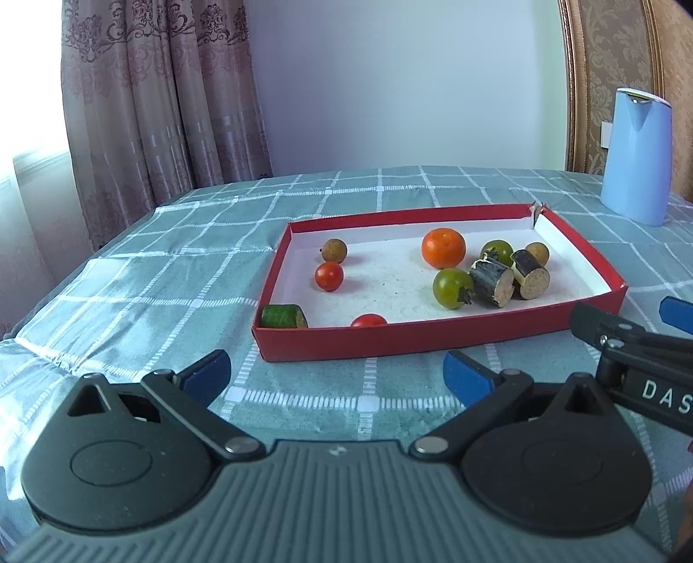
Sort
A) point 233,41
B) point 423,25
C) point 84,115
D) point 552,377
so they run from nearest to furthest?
point 552,377, point 84,115, point 423,25, point 233,41

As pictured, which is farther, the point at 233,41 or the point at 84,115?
the point at 233,41

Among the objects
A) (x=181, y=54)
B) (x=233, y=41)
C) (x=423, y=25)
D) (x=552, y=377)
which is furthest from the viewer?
(x=233, y=41)

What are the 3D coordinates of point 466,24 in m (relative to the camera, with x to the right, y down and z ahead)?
(0.442, -0.872, 0.801)

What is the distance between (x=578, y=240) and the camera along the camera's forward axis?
0.910 ft

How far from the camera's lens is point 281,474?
0.171ft

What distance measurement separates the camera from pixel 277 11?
3.211 feet

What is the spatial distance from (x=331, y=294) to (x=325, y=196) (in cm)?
28.8

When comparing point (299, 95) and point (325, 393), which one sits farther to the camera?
point (299, 95)

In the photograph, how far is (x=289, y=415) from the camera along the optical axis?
0.616 feet

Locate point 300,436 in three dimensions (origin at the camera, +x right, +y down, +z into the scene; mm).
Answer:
(-23, 95, 173)

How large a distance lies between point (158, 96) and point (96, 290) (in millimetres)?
717

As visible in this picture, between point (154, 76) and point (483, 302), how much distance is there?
102.1 cm

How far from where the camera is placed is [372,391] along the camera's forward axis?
0.654 ft

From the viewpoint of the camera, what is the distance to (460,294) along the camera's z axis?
0.241m

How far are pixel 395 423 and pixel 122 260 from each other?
45.7 centimetres

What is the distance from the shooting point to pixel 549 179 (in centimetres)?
56.1

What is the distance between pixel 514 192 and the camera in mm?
491

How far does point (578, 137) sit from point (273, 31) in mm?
1218

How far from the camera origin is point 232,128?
46.20 inches

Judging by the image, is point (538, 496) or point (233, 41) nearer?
point (538, 496)

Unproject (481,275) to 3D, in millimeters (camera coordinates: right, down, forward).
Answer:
(118, 0, 250)

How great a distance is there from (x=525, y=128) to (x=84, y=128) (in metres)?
1.390
